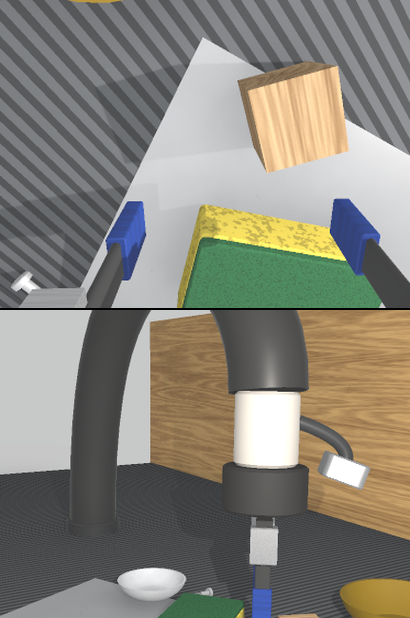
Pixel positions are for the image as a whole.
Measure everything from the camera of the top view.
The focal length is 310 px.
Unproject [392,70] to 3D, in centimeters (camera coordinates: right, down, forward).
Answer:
(10.0, -4.5, 16.1)

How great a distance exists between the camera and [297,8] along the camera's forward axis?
0.15 metres

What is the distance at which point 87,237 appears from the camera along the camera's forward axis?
19.2cm

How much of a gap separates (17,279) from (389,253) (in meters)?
0.23

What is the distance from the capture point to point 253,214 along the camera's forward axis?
0.607 ft

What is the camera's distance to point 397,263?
0.664 feet

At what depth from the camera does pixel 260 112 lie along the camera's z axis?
0.425 ft

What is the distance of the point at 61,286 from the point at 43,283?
0.01 metres

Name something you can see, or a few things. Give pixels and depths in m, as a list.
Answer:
- bolt (24, 283): 0.190 m
- sponge (266, 281): 0.156 m
- cube (295, 114): 0.130 m

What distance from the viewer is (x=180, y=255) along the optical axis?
7.76 inches

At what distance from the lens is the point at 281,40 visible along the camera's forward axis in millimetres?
156

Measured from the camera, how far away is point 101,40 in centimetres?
15.6

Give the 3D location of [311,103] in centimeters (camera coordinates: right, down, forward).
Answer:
(4.5, -2.1, 12.8)

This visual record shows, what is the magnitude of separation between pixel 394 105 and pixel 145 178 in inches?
5.70
